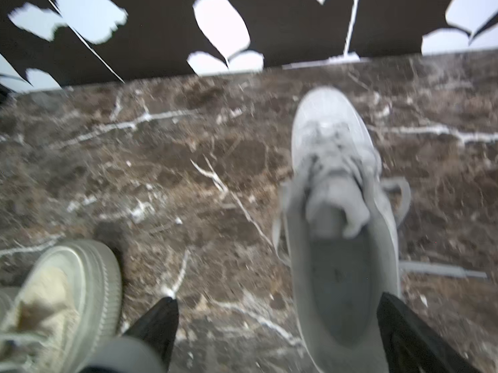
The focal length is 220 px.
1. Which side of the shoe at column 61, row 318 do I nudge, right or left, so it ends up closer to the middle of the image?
left
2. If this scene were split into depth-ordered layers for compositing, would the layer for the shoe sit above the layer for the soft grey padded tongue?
no
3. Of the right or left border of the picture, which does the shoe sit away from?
right
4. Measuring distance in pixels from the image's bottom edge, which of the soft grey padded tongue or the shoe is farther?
the soft grey padded tongue
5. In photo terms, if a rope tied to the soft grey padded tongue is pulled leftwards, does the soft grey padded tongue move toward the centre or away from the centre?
toward the centre
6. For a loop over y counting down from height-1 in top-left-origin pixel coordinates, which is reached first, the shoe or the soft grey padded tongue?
the shoe
